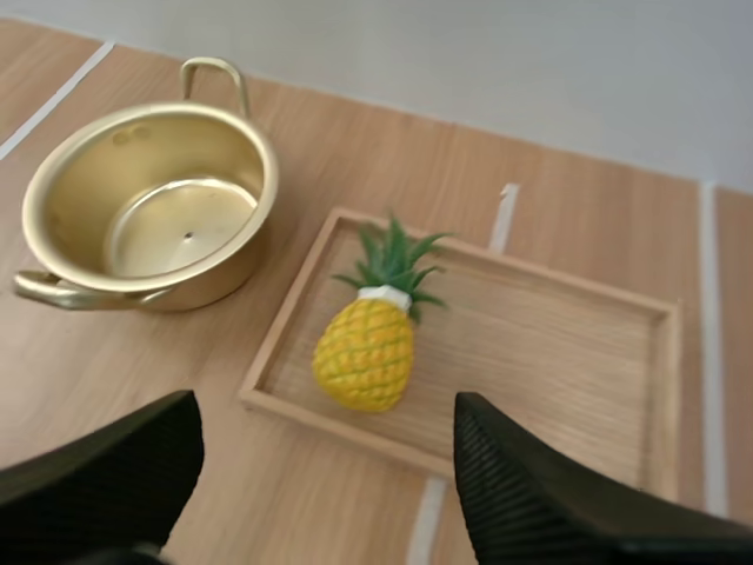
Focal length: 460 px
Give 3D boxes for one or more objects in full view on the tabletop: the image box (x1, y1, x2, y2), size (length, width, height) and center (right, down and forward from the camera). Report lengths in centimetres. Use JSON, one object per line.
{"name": "gold metal pot", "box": [14, 58, 278, 310], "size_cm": [16.0, 15.6, 8.2], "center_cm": [-14.9, -5.1, 32.9]}

